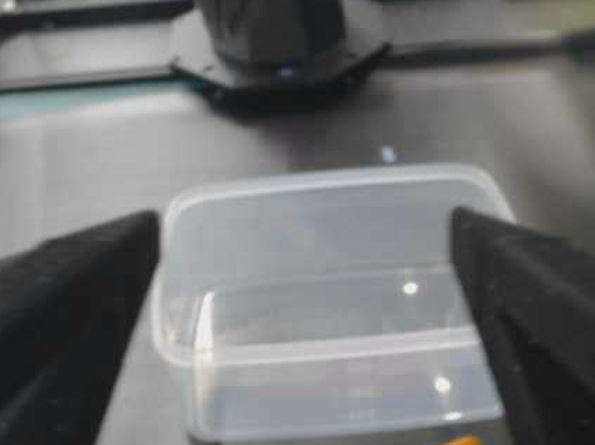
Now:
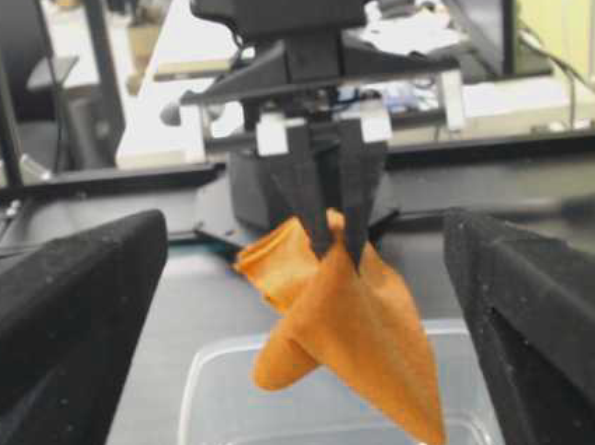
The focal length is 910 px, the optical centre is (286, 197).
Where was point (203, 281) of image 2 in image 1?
[181, 121]
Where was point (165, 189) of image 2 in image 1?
[139, 20]
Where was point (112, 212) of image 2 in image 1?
[82, 45]
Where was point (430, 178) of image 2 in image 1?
[424, 8]
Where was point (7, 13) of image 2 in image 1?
out of view
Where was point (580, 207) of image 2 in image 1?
[585, 41]
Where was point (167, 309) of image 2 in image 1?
[142, 151]
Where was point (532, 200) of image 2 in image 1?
[534, 33]
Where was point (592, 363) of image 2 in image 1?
on the gripper
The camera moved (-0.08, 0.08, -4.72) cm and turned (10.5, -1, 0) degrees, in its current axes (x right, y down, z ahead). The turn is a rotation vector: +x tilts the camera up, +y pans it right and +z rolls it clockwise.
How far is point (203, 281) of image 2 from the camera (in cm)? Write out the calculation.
In image 1: (181, 121)
Lens distortion: small
With the camera's turn undone = (181, 121) rotated by (-10.5, 1, 0) degrees = (197, 288)
Shift in y = 288 - 281 = 7 px, too small to triangulate
Depth by eye ~ 71.1 cm
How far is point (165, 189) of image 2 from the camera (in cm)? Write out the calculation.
In image 1: (139, 20)
Lens distortion: small
With the camera's turn undone = (139, 20) rotated by (-10.5, 1, 0) degrees = (158, 189)
Shift in x = 158 - 165 = -7 px, too small to triangulate
Depth by eye ~ 87.1 cm
